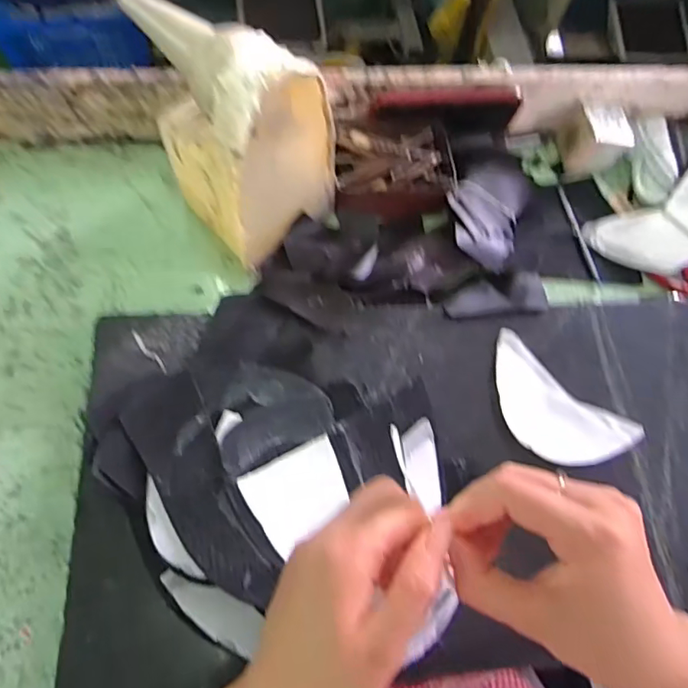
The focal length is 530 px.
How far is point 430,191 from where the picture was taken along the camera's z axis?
0.555m

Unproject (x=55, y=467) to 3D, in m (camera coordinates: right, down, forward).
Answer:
(-0.239, 0.102, 0.447)

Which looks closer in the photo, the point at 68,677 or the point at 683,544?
the point at 68,677

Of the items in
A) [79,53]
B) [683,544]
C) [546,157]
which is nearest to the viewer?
[683,544]

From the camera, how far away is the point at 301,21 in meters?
1.567

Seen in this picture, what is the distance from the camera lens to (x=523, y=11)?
1684 mm

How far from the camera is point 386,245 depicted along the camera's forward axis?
1.779 feet

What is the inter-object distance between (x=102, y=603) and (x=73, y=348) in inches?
8.58

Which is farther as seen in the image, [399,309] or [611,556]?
[399,309]

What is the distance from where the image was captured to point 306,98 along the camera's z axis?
0.398 m

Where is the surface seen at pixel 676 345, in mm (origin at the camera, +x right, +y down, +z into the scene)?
(323, 0, 514)

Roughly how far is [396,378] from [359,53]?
1.490 m

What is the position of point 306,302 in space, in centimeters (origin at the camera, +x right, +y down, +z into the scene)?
(-3.5, -3.9, 49.0)

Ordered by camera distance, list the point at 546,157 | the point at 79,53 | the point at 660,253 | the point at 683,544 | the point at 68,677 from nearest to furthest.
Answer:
the point at 68,677 → the point at 683,544 → the point at 660,253 → the point at 546,157 → the point at 79,53

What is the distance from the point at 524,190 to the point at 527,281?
0.111 meters

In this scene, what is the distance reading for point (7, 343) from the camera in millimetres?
483

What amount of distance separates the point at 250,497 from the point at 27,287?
30.6 cm

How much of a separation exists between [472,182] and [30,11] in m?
1.483

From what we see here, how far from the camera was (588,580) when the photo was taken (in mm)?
235

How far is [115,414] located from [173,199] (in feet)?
0.779

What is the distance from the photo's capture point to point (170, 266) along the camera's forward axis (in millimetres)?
525

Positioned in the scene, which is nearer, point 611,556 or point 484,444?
point 611,556

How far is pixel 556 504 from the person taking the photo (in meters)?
0.239
